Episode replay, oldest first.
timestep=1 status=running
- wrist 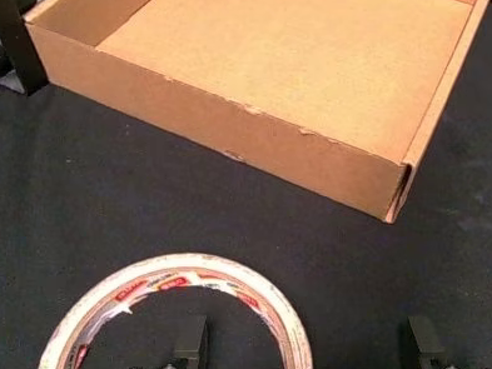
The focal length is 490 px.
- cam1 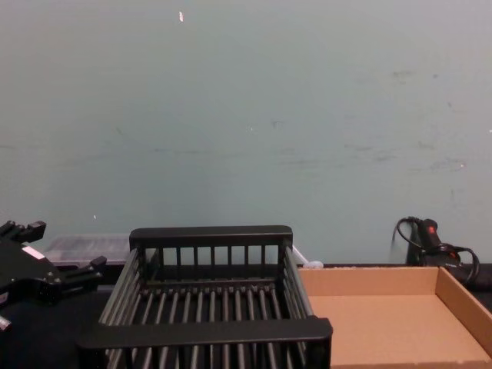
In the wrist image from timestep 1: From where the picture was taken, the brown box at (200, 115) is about 23 centimetres away.
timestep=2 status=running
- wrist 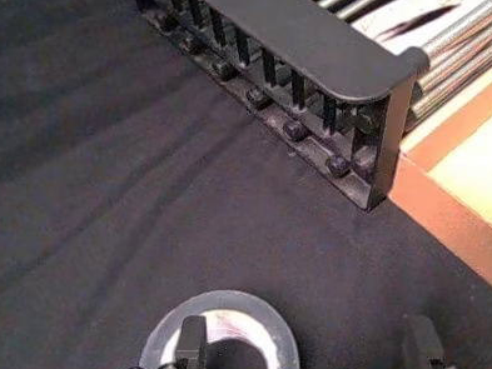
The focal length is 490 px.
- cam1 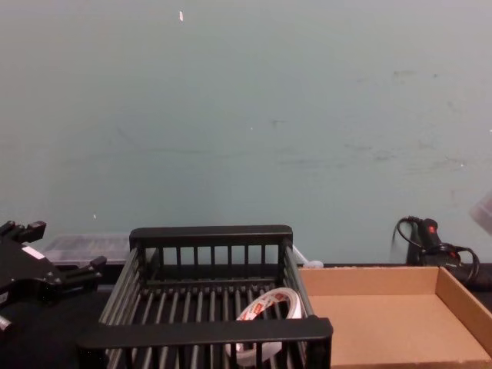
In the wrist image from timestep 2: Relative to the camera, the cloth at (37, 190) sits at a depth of 27 centimetres.
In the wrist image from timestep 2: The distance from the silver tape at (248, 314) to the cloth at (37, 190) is 14 centimetres.
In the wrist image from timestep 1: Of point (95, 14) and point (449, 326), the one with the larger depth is point (95, 14).
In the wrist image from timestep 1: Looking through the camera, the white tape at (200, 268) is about 20 centimetres away.
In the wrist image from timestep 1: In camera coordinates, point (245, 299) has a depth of 19 centimetres.
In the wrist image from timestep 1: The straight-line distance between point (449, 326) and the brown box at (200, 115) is 14 centimetres.
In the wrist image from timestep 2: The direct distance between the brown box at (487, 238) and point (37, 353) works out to 19 centimetres.
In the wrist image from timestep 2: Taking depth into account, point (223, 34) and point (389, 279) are 16 centimetres apart.
